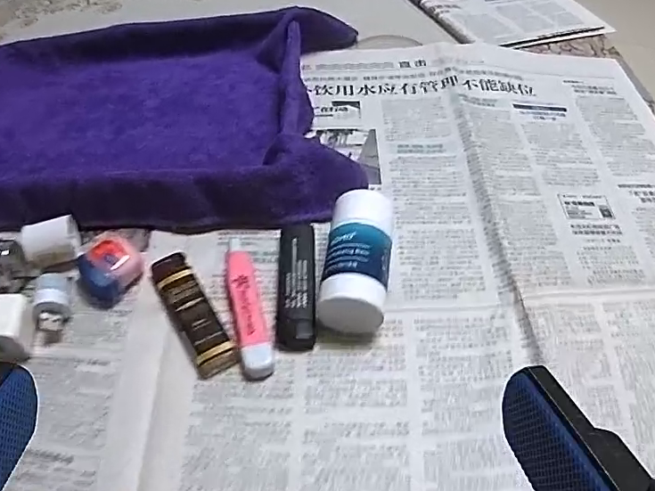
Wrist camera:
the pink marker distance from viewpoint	28.4 cm
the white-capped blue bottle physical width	3.4 cm
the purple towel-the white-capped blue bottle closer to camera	the white-capped blue bottle
